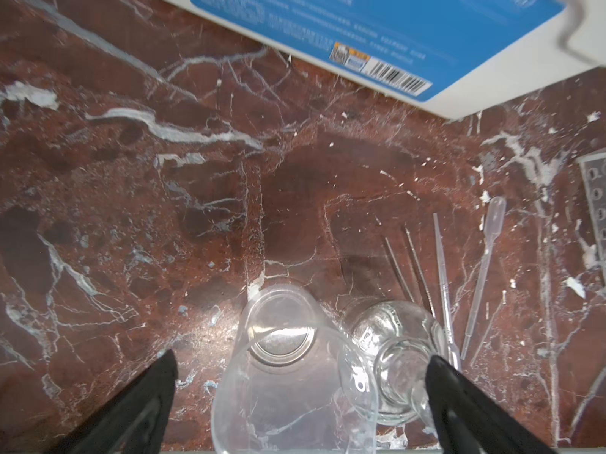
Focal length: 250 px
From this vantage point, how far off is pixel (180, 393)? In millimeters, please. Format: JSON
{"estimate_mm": 196}

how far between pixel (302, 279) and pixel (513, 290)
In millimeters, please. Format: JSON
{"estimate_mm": 205}

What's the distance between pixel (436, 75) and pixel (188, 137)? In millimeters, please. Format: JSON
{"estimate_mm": 178}

